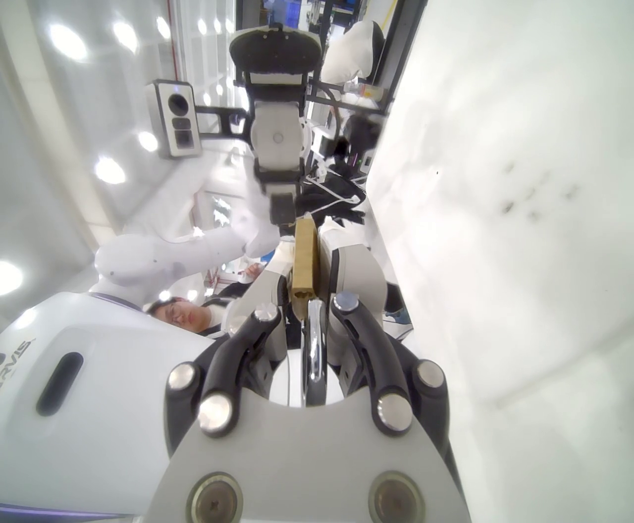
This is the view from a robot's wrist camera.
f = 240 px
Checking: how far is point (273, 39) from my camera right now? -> ~14.3 centimetres
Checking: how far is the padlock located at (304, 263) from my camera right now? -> ~9.1 centimetres
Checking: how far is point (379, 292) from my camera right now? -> ~8.5 centimetres
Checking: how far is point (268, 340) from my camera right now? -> ~7.7 centimetres
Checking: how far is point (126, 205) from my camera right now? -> ~360.4 centimetres
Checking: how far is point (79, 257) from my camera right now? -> ~298.1 centimetres
